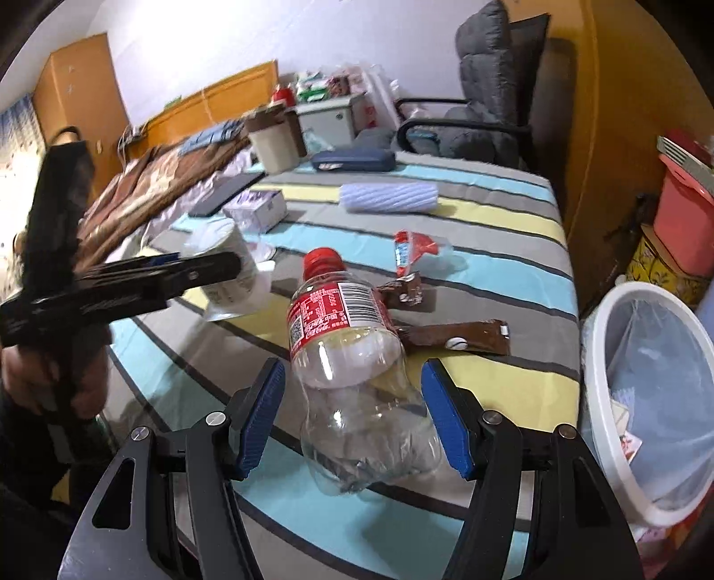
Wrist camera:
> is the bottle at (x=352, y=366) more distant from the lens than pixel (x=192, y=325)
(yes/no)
No
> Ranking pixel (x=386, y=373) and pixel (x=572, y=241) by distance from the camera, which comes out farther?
Pixel (x=572, y=241)
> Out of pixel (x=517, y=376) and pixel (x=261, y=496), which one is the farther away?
Pixel (x=517, y=376)
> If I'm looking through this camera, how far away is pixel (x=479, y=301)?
Approx. 7.5in
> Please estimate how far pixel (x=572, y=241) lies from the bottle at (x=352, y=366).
Approx. 27.7in
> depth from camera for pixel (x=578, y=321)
Approx. 6.2in
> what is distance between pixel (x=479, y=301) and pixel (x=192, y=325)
Approx. 9.7in
